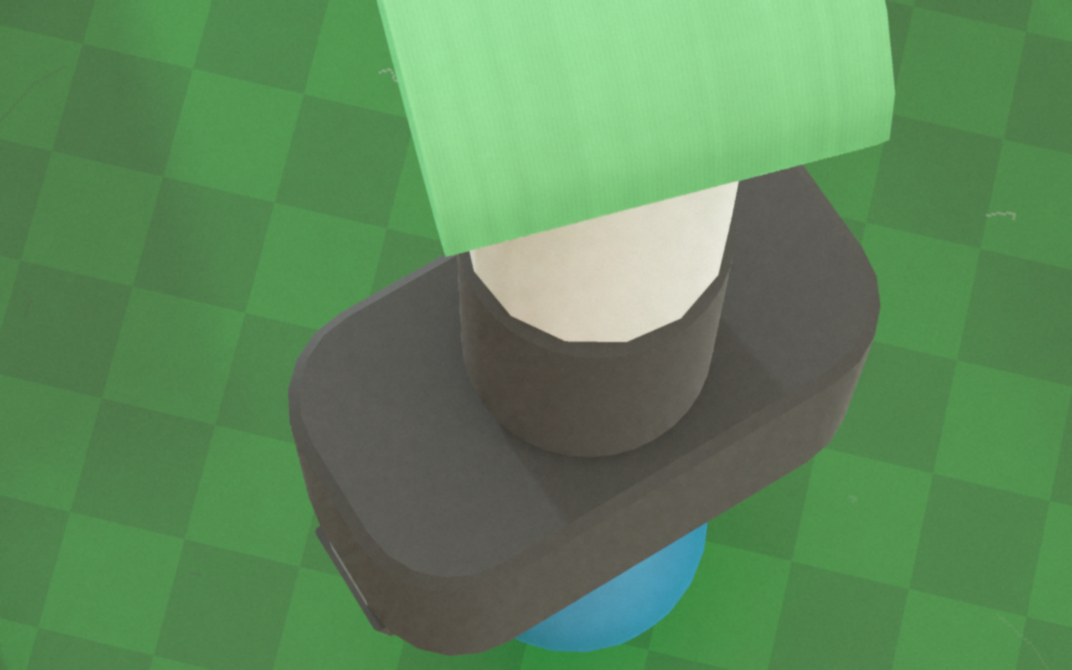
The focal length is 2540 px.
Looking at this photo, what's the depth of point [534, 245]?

Looking through the camera, point [534, 245] is about 35.5 cm away.

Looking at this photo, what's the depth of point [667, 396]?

Looking through the camera, point [667, 396] is about 41.4 cm away.

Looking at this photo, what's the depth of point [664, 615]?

Looking through the camera, point [664, 615] is about 53.4 cm away.

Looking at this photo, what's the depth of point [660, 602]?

Looking through the camera, point [660, 602] is about 52.5 cm away.

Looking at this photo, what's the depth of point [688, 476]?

Looking through the camera, point [688, 476] is about 43.9 cm away.

